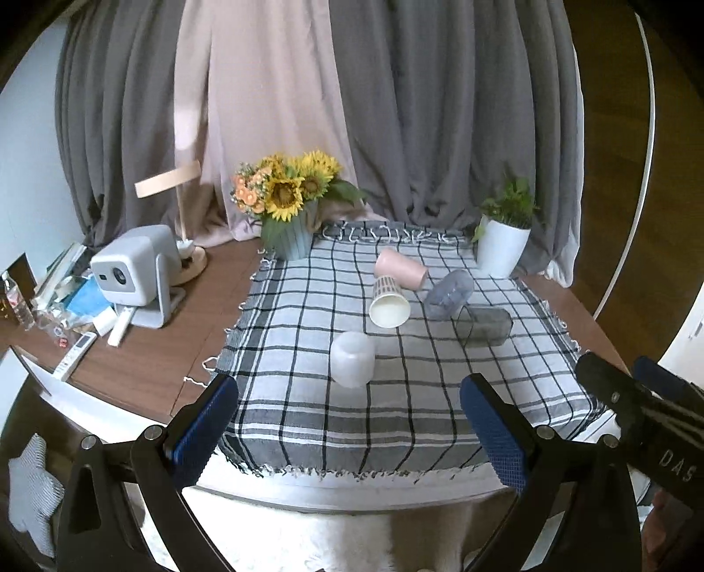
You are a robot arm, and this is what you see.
Q1. Point to a checked cloth, then give the depth in mm.
A1. column 387, row 374, 401 millimeters

Q2. Locate a white cup with one point.
A2. column 352, row 359

Q3. What distance separates the surface at column 389, row 491 from the camera in mm? No need to be exact. Leave out the unit.
A3. 464

